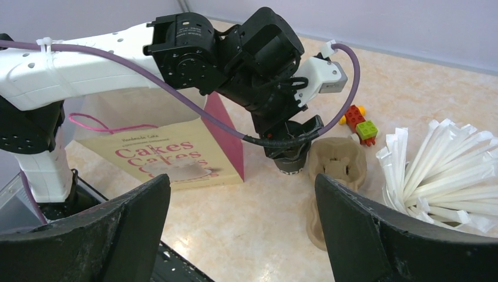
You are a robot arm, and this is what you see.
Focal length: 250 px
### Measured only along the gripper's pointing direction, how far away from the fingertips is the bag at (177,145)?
About 181 mm

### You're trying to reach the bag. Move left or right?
Left

